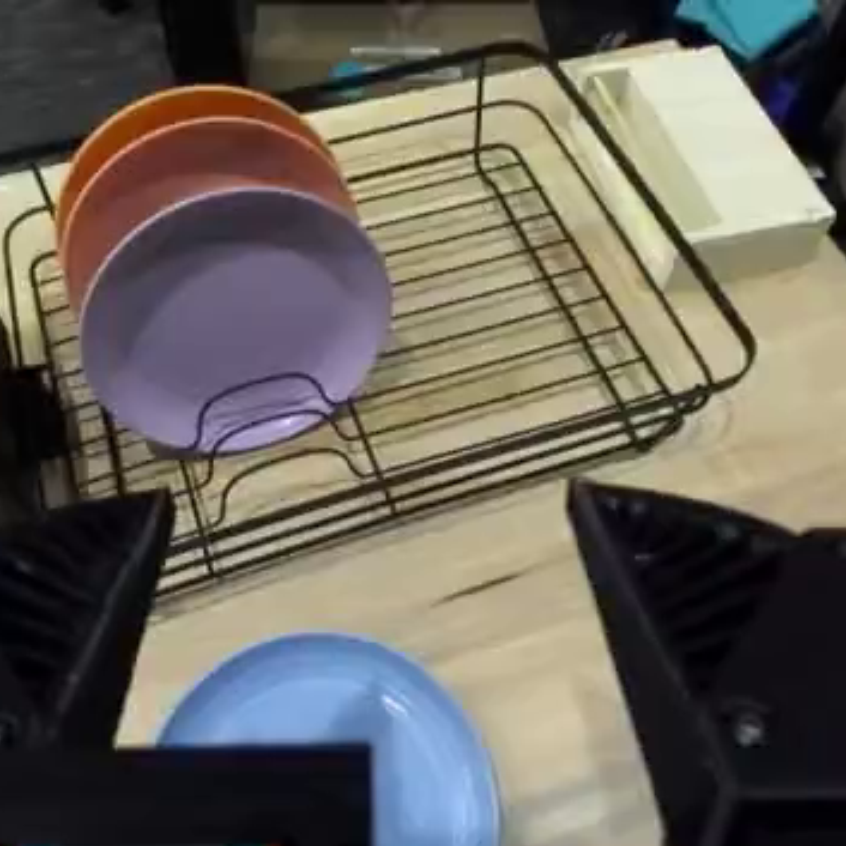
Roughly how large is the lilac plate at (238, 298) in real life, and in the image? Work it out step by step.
Physical size ~ 17.4 cm
Edge pixels: (82, 319), (389, 319)
Size in the image = 389 - 82 = 307 px
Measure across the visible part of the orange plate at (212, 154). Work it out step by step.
Physical size ~ 14.8 cm
Edge pixels: (67, 240), (320, 151)
Size in the image = sqrt((320 - 67)**2 + (240 - 151)**2) = 268 px
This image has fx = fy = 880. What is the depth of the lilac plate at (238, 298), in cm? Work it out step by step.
Distance from the camera = focal length * physical size / size in the image = 880 * 17.4 / 307 = 49.9 cm
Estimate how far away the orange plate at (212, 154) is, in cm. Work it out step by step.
Distance from the camera = focal length * physical size / size in the image = 880 * 14.8 / 268 = 48.6 cm
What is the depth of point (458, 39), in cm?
199.0
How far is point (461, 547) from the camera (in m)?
0.52
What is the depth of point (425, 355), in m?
0.59
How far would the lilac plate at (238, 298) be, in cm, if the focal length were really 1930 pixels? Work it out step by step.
Distance from the camera = focal length * physical size / size in the image = 1930 * 17.4 / 307 = 109.4 cm
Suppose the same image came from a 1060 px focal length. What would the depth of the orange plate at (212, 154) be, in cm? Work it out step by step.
Distance from the camera = focal length * physical size / size in the image = 1060 * 14.8 / 268 = 58.5 cm
